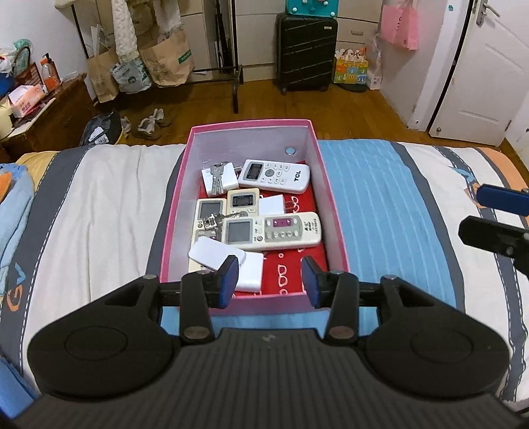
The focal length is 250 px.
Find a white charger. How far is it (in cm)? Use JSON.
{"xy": [271, 205], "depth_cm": 39.5}
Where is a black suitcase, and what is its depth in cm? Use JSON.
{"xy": [306, 53], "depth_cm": 129.5}
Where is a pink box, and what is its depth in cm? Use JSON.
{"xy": [172, 211], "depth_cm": 30.8}
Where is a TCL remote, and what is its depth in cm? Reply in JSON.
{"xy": [274, 172], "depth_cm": 43.4}
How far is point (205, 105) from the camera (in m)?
1.43
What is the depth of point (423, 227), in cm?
38.9
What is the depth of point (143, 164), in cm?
51.0
